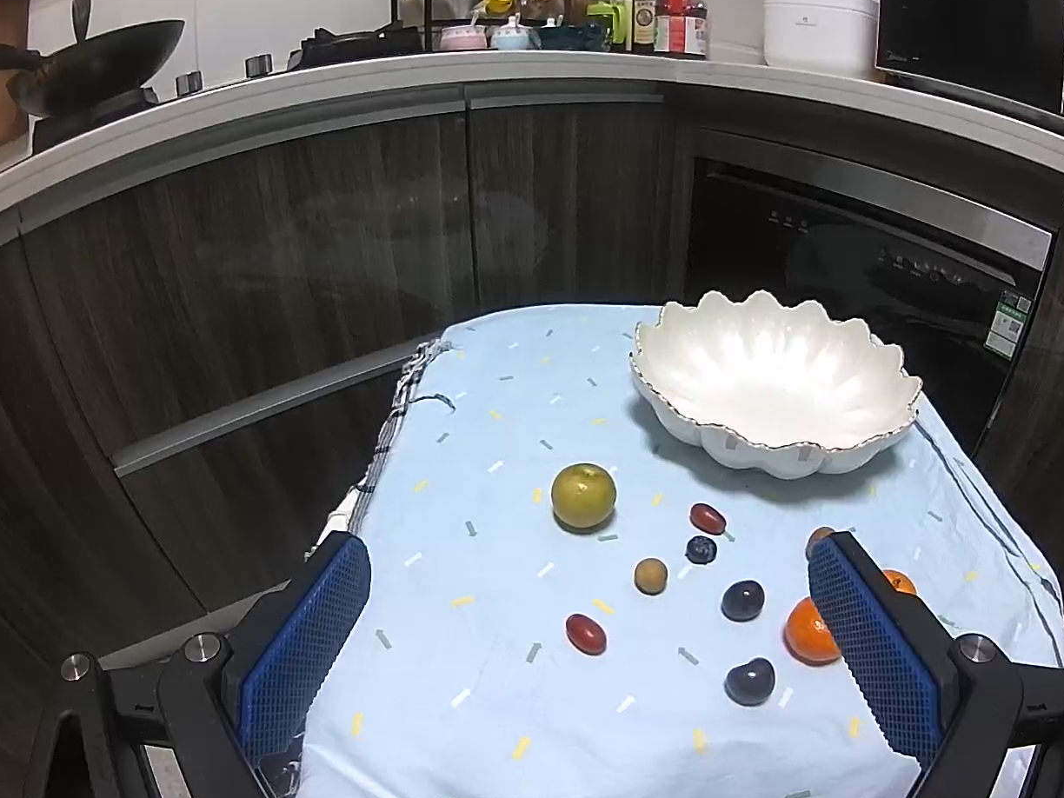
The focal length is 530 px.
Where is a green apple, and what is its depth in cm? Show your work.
Location: (583, 495)
Opposite edges: (583, 462), (583, 534)
Apparent span = 534 − 462 = 72 px
Real span ≈ 5.2 cm
Depth = focal length × real span / apparent span = 530 × 5.2 / 72 = 38.3 cm
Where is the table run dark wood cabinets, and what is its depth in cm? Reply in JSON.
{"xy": [249, 280], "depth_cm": 53.3}
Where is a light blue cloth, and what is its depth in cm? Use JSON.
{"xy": [527, 741], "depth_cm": 24.6}
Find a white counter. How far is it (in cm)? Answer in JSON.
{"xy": [422, 80], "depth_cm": 53.6}
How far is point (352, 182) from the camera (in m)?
0.567
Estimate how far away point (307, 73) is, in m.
0.448
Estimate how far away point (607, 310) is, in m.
0.705
